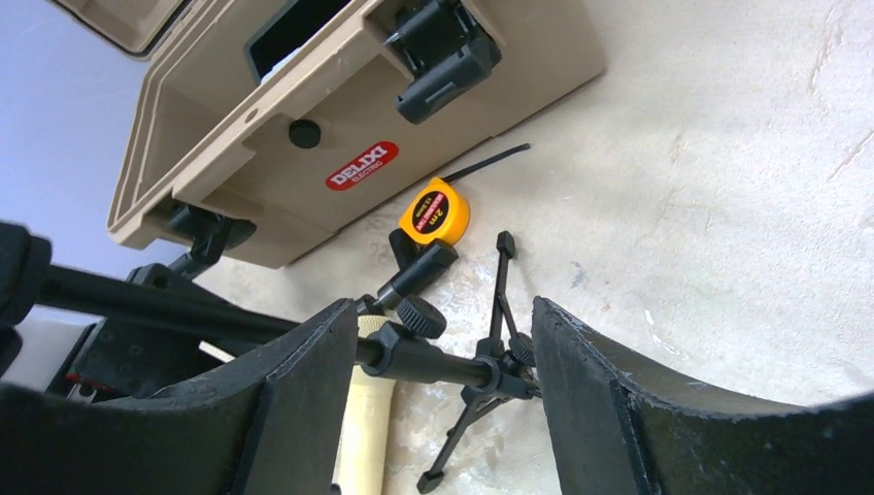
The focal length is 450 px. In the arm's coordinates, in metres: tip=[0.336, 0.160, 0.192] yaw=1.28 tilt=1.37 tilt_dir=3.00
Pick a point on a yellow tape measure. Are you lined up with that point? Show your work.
Yellow tape measure: pixel (435, 219)
Going straight down, the gripper lands at: (608, 410)
Error right in the image ≈ -0.107 m
Error up in the image ≈ 0.161 m
Image right, in the arm's axes = (cos(yaw), sin(yaw)) = (cos(1.28), sin(1.28)) = (0.287, 0.958)
Image up, in the arm's axes = (-sin(yaw), cos(yaw)) = (-0.958, 0.287)
Move = error right × image right + error up × image up = -0.107 × (0.287, 0.958) + 0.161 × (-0.958, 0.287) = (-0.185, -0.056) m
Goal = tip + move = (0.336, 0.160) + (-0.185, -0.056) = (0.151, 0.104) m
Length of the move = √((-0.185)² + (-0.056)²) = 0.193 m
Lined up (within 0.02 m)? 0.193 ≥ 0.02, so no
